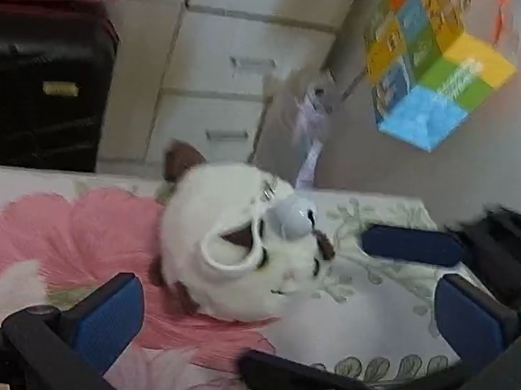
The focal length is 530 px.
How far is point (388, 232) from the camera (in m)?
0.248
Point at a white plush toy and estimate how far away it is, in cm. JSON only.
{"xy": [244, 246], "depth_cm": 22.0}
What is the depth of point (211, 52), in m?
1.008
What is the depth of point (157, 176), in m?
1.170
